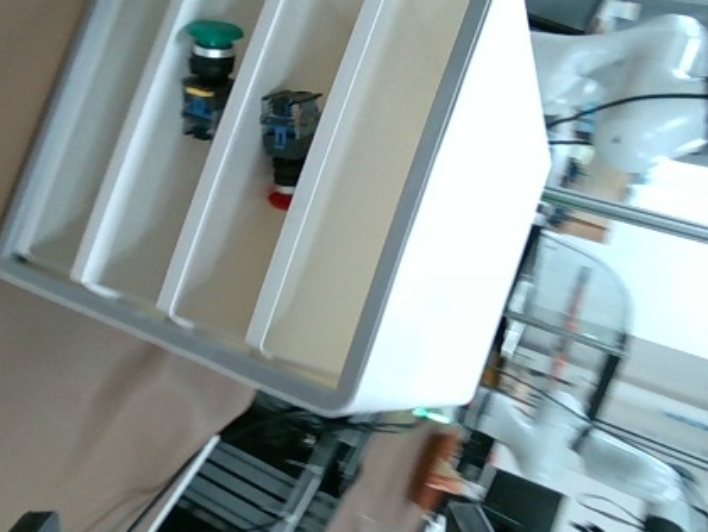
Of the surface at (458, 388) and the red button @ (287, 141), the one in front from the camera's view is the red button @ (287, 141).
Comparing the surface at (573, 77) and the surface at (92, 404), the more distant object is the surface at (573, 77).
The image puts the drawer @ (234, 148) at a depth of 0.409 m.
From the camera's viewpoint, the farther of the surface at (402, 260) and the surface at (117, 199) is the surface at (117, 199).
